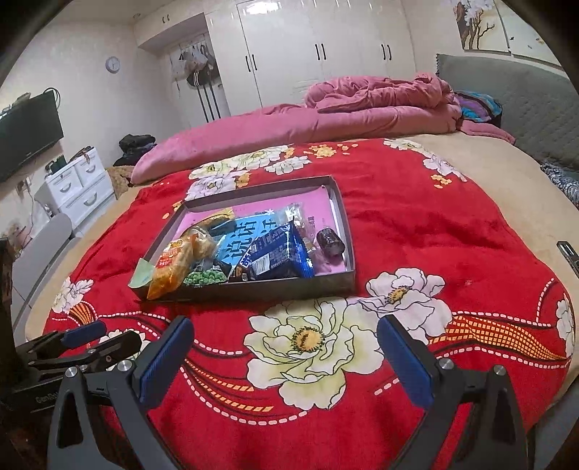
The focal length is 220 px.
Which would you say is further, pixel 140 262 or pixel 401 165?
pixel 401 165

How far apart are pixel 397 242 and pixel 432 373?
9.37 inches

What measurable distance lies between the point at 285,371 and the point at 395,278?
0.143 meters

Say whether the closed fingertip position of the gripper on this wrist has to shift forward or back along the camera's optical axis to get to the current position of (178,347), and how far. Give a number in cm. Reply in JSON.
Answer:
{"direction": "back", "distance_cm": 4.3}

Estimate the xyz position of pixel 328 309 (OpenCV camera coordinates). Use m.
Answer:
(0.042, 0.056, 0.215)

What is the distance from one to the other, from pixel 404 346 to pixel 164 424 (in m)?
0.213

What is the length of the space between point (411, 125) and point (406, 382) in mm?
909

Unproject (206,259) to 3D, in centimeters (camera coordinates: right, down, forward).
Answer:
(-9.6, 0.7, 25.4)

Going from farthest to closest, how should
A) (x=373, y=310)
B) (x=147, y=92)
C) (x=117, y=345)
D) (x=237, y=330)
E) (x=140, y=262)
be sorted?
(x=147, y=92), (x=140, y=262), (x=237, y=330), (x=373, y=310), (x=117, y=345)

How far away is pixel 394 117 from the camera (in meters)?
0.628

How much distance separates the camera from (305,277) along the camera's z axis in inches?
8.32

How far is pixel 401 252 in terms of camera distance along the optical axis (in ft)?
0.835

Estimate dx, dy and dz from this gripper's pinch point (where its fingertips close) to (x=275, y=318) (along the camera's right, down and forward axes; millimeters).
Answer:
(-13, 32, 94)

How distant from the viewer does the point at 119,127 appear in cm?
158.4

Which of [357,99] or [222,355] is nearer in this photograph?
[222,355]

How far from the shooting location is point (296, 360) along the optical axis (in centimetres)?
17.9

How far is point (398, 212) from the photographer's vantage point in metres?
0.287

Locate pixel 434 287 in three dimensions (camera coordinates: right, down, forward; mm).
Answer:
(151, 36, 189)

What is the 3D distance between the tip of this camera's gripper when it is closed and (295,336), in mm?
81

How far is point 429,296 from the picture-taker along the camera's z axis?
0.183 m

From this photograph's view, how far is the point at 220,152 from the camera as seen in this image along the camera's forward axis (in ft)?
2.148

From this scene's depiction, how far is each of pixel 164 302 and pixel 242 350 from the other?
0.457ft

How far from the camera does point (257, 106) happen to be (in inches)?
87.45

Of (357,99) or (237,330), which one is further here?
(357,99)

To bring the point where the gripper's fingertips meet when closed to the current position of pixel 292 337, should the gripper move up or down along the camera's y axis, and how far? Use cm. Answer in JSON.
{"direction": "down", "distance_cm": 4.3}

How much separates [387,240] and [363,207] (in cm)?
7.2

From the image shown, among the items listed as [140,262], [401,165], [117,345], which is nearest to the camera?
[117,345]
